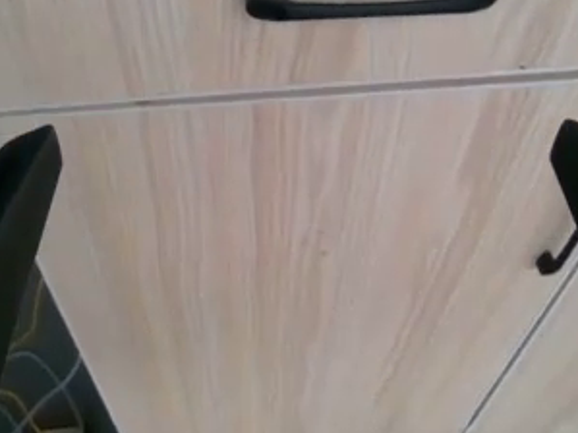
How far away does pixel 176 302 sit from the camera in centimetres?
56.6

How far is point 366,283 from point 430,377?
9.86 inches

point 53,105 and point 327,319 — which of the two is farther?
point 327,319

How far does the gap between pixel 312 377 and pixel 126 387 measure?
0.689 ft

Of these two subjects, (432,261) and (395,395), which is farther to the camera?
(395,395)

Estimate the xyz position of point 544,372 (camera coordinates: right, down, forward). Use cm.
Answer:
(31.4, 19.2, 80.2)

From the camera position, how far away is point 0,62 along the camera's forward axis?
331 millimetres

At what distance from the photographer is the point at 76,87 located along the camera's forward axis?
1.168 feet

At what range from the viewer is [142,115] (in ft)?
1.254

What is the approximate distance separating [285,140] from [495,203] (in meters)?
0.201

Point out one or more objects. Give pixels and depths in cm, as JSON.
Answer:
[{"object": "drawers", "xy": [132, 18], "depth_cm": 32.1}]

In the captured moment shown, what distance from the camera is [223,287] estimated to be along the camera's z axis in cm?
55.9

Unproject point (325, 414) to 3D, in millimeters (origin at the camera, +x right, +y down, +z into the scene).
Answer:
(46, 258, 842)

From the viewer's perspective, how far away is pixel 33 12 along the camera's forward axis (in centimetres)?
30.9

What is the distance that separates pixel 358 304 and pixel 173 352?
0.192m

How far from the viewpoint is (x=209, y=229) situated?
1.624 feet

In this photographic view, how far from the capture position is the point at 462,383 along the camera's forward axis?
0.812 m

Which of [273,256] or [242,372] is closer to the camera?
[273,256]
